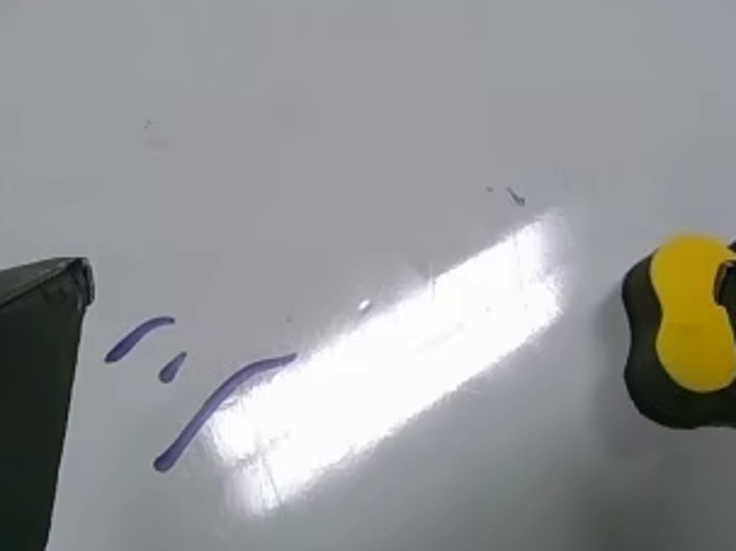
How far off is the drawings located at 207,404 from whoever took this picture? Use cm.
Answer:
~16.9 cm
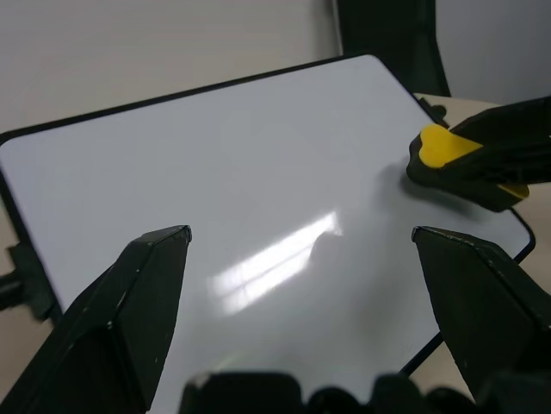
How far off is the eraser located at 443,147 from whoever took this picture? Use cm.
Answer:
~19.1 cm
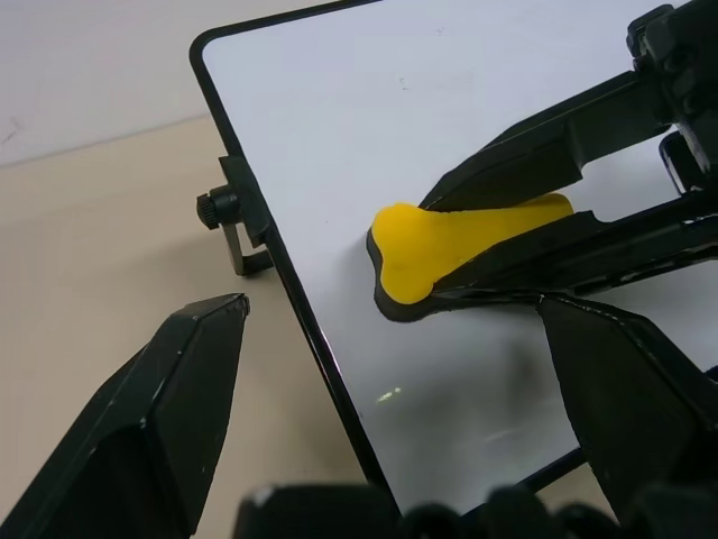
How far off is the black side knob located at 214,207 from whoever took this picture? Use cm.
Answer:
~14.4 cm
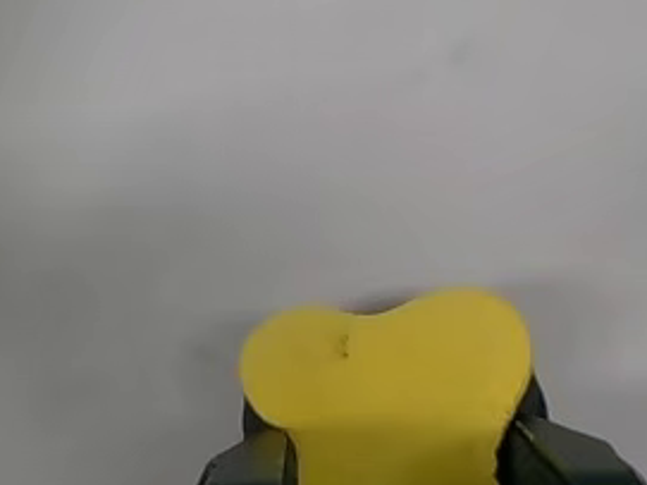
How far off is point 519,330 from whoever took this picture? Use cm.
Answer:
~9.9 cm
